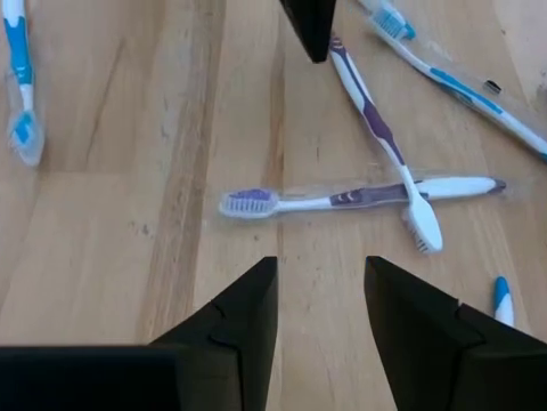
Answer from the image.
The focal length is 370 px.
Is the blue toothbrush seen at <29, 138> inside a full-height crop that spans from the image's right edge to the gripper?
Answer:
no
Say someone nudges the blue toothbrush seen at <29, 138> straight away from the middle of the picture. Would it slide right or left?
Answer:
left
